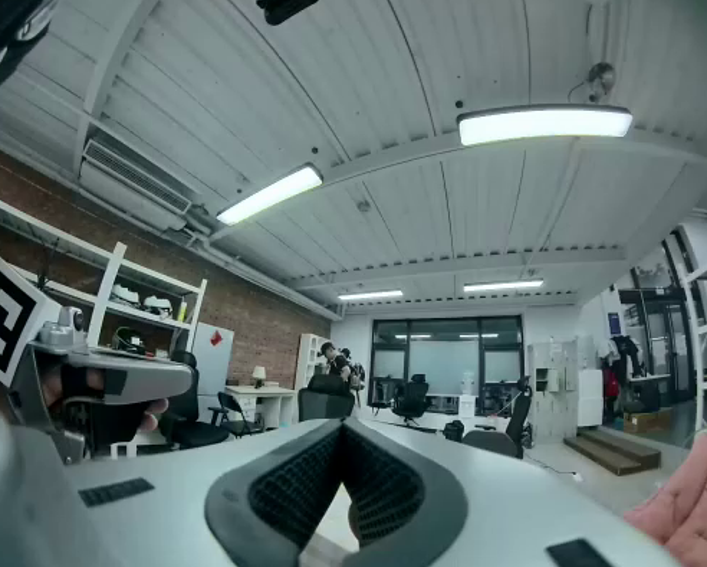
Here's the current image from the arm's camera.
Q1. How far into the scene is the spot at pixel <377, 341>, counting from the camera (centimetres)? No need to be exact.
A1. 548

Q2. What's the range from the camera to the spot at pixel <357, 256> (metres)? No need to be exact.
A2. 3.49

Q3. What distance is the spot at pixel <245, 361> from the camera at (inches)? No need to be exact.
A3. 133

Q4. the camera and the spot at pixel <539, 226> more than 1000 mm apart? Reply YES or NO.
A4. YES

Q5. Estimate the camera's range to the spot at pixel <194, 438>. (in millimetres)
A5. 1311

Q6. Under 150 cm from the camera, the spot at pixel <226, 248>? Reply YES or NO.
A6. NO

